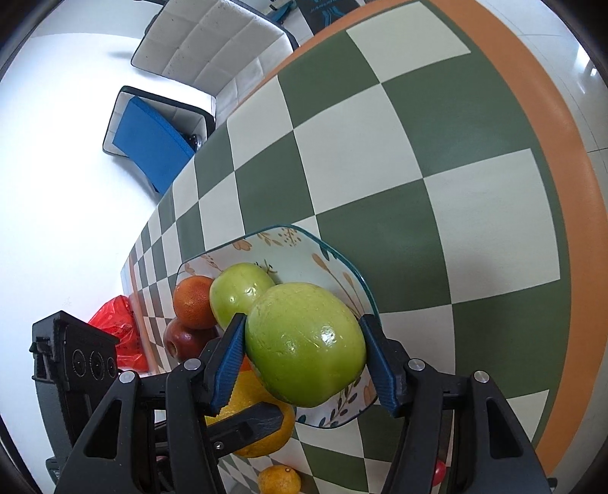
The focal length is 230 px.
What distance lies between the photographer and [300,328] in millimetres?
86

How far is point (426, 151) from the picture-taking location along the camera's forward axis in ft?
0.37

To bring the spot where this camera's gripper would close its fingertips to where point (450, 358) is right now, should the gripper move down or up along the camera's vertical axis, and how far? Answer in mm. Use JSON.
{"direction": "down", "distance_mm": 26}

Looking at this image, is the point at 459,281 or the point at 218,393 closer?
the point at 218,393

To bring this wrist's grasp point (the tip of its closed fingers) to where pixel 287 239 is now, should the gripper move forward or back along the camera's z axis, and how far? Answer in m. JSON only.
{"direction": "forward", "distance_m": 0.023}

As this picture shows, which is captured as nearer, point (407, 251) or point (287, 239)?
point (407, 251)

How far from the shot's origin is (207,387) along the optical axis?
0.217ft

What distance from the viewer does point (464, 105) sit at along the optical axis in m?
0.09

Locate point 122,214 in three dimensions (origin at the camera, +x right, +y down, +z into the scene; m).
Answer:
(-0.813, -0.196, 0.822)

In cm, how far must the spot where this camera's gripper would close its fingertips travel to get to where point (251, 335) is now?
4.3

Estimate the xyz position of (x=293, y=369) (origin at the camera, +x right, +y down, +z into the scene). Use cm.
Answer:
(-0.3, 4.2, 8.1)

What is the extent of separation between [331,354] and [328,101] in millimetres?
166

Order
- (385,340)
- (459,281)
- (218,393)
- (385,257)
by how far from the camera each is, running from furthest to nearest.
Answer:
(385,257) → (459,281) → (385,340) → (218,393)

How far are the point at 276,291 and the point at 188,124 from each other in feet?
3.36

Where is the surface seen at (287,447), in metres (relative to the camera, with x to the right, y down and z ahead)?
(-0.019, 0.237, 0.221)

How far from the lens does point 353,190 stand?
0.477ft

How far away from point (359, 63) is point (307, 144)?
7.9 centimetres

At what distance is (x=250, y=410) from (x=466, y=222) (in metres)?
0.15

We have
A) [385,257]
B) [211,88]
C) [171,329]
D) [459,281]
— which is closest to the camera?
[459,281]

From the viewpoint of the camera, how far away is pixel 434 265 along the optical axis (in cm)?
11.9

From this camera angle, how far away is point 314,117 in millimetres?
155

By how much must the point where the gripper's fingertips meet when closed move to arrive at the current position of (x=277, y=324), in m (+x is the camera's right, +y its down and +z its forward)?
(-0.011, -0.011, -0.041)

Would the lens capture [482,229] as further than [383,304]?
No

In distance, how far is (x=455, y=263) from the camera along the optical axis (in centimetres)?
11.1

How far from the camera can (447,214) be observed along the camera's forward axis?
0.11 m

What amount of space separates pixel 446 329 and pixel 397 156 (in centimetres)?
10.9

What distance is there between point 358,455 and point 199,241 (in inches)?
11.77
